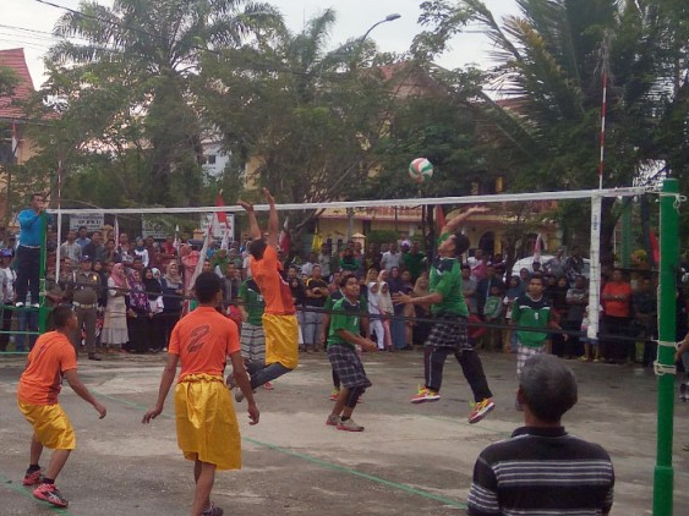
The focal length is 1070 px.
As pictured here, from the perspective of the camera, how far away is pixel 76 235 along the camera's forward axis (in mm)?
19841

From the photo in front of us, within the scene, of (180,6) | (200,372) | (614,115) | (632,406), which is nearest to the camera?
(200,372)

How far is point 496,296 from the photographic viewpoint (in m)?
20.4

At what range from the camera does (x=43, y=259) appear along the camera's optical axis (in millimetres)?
16232

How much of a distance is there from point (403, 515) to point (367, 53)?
22726 millimetres

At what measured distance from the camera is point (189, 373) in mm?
7358

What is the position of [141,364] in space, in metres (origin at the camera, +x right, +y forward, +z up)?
(-3.28, 17.32, -1.73)

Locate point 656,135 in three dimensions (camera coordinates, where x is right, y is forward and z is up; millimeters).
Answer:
(5501, 18943, 2168)

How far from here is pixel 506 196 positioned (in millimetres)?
9494

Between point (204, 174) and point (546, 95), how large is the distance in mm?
14135

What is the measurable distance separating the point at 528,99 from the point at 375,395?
9179 mm

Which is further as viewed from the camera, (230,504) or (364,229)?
(364,229)

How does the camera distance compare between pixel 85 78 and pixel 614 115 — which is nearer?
pixel 614 115

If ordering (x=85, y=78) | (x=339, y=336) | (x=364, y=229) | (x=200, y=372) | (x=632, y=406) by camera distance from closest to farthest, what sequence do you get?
(x=200, y=372)
(x=339, y=336)
(x=632, y=406)
(x=85, y=78)
(x=364, y=229)

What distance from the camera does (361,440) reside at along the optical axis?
36.2 feet

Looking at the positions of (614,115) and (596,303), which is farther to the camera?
(614,115)

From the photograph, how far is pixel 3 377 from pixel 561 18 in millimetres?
12876

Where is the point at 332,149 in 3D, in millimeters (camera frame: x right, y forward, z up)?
(-320, 28112, 2834)

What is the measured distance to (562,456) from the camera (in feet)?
12.4

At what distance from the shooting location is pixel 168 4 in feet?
116

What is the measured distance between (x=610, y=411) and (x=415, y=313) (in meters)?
7.77

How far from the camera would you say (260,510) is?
805 cm

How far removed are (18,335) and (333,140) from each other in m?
12.0
